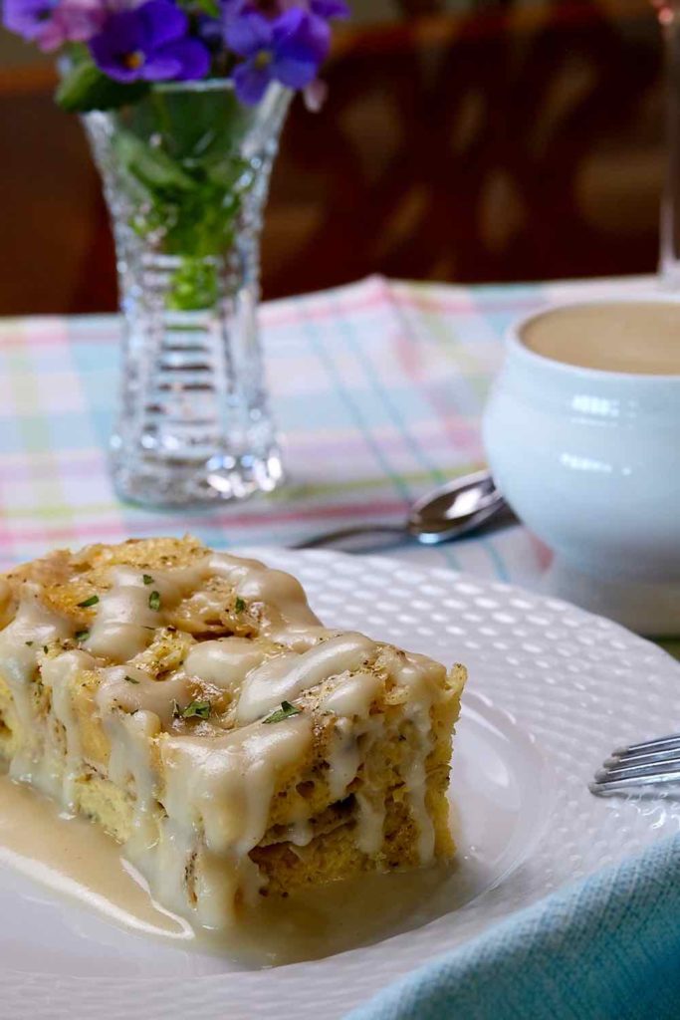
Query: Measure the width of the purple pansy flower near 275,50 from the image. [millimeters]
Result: Approximately 32 mm.
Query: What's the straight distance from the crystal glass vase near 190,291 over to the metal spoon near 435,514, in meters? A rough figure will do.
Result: Approximately 0.11 m.
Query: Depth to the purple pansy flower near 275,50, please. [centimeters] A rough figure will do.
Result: Approximately 74 cm.
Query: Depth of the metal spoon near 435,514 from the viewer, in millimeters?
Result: Approximately 769 mm.
